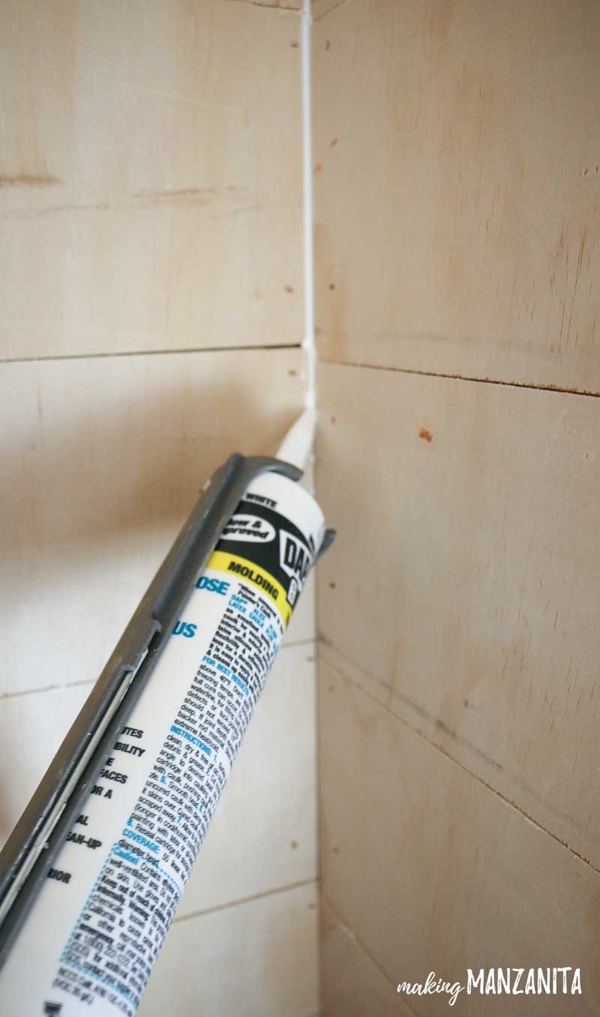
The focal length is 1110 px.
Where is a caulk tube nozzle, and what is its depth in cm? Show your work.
Pixel: (299, 439)
Edge pixels: (290, 462), (312, 409)
Size in the image = sqrt((312 - 290)^2 + (462 - 409)^2) = 57 px
Real size: about 3.2 cm
Depth = focal length * real size / size in the image = 1110 * 3.2 / 57 = 62.3 cm
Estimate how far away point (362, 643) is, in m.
0.640
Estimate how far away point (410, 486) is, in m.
0.571
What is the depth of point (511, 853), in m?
0.527
